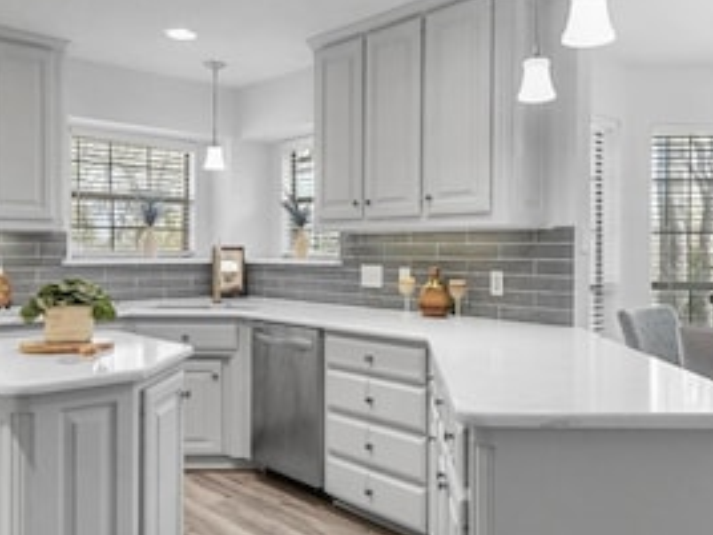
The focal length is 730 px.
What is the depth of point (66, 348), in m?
2.266
